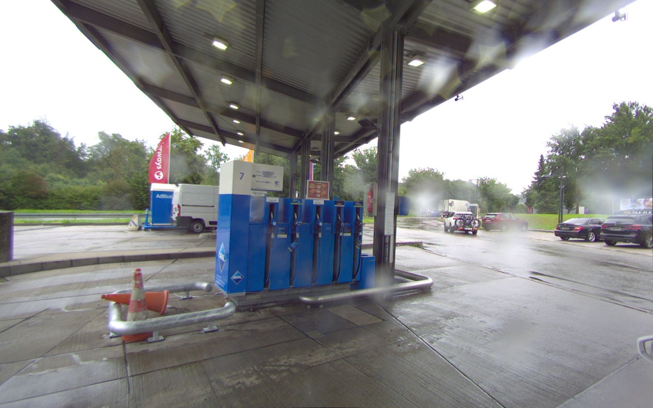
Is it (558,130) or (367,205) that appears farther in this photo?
(558,130)

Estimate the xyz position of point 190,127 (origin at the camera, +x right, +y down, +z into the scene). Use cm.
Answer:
(-928, -510, 2251)

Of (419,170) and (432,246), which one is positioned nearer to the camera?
(432,246)

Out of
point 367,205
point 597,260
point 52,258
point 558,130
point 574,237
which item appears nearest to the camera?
point 367,205

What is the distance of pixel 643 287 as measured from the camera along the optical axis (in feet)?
22.3

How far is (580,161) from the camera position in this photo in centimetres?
4617

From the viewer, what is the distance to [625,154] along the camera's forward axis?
41516 millimetres

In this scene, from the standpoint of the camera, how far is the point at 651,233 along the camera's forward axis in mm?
16776

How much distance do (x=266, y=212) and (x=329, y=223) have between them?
42.9 inches

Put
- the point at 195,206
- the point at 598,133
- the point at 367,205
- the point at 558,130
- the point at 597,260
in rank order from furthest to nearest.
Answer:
the point at 558,130 → the point at 598,133 → the point at 195,206 → the point at 597,260 → the point at 367,205

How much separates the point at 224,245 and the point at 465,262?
6.89 m

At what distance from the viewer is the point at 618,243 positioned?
674 inches

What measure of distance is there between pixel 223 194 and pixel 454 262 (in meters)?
6.65

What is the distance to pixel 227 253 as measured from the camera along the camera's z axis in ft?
15.0

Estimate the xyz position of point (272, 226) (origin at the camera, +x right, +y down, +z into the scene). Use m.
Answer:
(-0.82, 0.28, 4.91)

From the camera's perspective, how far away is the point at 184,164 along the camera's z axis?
4129 cm

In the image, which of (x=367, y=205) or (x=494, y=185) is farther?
(x=494, y=185)

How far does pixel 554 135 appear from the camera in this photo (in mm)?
48867

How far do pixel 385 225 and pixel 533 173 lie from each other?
1947 inches

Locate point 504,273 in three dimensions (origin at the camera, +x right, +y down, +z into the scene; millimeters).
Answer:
(3914, 1443, 7474)

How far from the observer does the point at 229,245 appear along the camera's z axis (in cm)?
459

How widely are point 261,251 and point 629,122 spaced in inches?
2161

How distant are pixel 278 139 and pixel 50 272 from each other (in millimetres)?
15817
